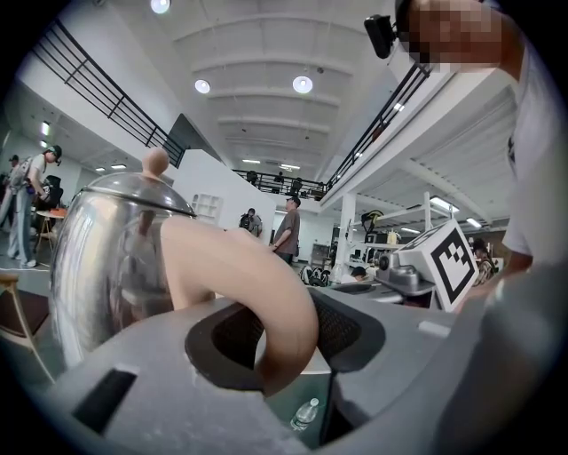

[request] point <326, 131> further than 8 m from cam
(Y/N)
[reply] N
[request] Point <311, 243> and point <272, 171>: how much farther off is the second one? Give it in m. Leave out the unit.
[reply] 2.32
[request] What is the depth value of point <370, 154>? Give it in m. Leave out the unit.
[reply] 1.88
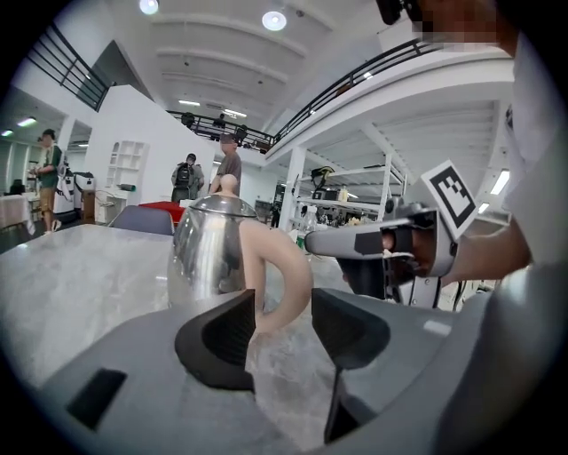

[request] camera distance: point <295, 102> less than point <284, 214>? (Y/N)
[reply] N
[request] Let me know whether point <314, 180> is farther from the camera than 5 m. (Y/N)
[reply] N
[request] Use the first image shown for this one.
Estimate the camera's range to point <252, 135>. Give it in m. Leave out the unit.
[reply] 6.02
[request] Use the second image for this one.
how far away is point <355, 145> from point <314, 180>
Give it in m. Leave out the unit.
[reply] 1.47
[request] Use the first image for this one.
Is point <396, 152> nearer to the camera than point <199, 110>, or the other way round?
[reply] point <396, 152>
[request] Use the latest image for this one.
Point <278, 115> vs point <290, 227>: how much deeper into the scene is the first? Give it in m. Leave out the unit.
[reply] 1.67
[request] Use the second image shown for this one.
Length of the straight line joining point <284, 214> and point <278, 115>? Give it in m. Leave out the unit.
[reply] 4.74
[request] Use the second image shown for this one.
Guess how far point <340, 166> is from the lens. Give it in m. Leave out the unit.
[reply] 4.02
